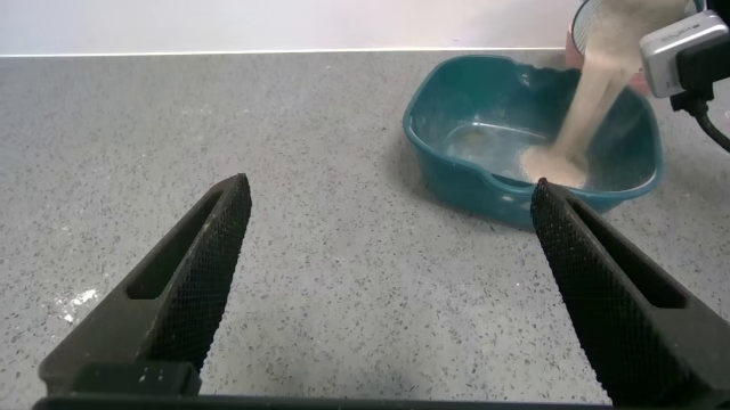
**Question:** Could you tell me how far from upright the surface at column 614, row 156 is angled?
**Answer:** roughly 13 deg

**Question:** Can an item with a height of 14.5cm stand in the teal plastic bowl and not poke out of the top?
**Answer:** no

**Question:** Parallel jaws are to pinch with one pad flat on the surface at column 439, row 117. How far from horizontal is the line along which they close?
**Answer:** roughly 20 deg

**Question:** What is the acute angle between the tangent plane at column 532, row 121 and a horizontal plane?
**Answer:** roughly 70 deg

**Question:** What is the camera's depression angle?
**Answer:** roughly 47 deg

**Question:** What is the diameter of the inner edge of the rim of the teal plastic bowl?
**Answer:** roughly 20.6cm

